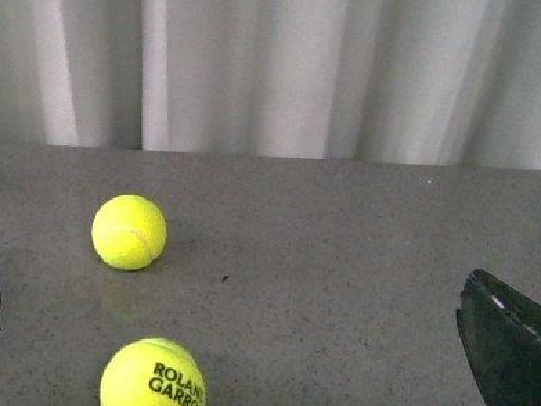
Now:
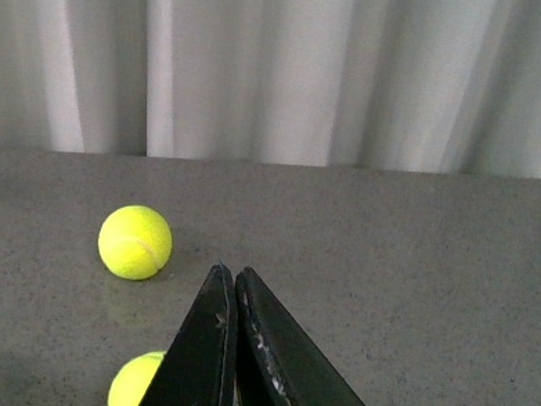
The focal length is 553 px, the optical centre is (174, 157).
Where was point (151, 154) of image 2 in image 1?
[146, 148]
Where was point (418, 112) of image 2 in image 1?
[415, 104]
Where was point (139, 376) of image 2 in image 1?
[133, 364]
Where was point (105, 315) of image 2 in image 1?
[99, 305]
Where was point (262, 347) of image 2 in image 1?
on the gripper
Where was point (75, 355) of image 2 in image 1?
[68, 345]
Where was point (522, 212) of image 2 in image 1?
[520, 203]
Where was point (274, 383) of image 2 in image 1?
on the gripper
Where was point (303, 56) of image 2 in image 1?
[299, 46]
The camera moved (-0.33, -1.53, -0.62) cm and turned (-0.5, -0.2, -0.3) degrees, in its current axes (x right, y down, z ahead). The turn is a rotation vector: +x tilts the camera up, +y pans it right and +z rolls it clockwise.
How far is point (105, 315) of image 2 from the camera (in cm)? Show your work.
Same point in image 1: (99, 305)
Lens distortion: small
With the camera's turn undone = (99, 305) rotated by (0.5, 0.2, 0.3) degrees = (100, 299)
Disparity in y = 299 - 315 = -16 px
Pixels from centre = 299 - 157 = 142 px
Depth = (focal length × move down - pixels from centre × move ahead) / disparity = (553 × (-1.53) - 142 × (-0.62)) / (-16) = (-846.09 - (-88.04)) / (-16) = -758.05 / (-16) = 47.4 cm
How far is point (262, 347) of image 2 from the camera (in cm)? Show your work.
Same point in image 1: it moves with the camera, so can't triangulate
Depth ≈ 7.7 cm
